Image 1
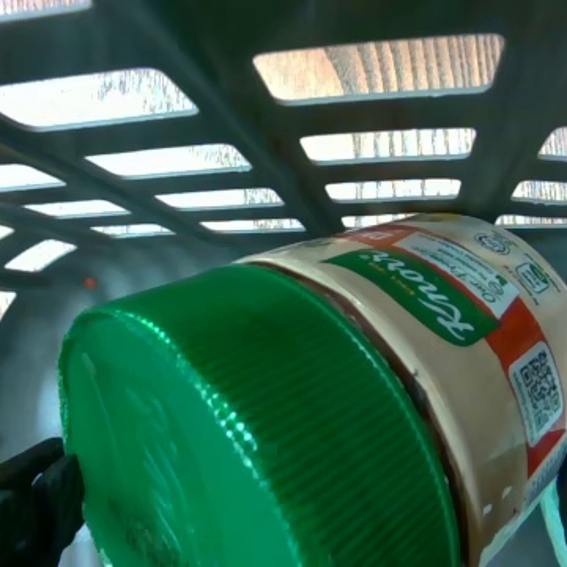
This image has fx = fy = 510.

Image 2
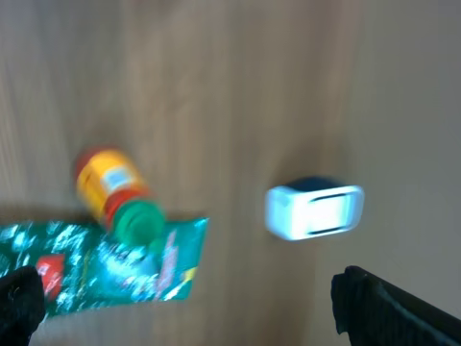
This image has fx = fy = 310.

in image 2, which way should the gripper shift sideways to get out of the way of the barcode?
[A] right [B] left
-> [A]
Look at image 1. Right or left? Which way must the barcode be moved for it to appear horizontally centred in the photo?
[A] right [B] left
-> [B]
